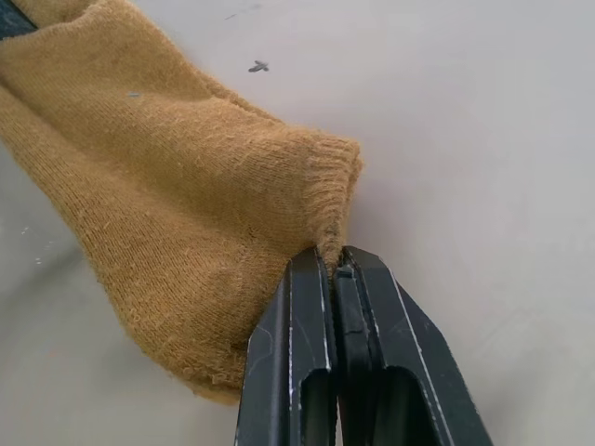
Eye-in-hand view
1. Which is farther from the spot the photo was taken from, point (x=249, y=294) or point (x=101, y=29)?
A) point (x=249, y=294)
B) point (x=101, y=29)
B
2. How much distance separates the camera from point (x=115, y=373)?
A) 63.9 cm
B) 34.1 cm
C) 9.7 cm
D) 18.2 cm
C
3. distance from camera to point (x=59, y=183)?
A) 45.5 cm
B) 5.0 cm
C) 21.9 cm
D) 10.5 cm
D
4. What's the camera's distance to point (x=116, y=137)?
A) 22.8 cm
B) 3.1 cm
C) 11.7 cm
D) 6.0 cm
C
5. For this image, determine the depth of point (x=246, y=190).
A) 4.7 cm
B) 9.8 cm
B
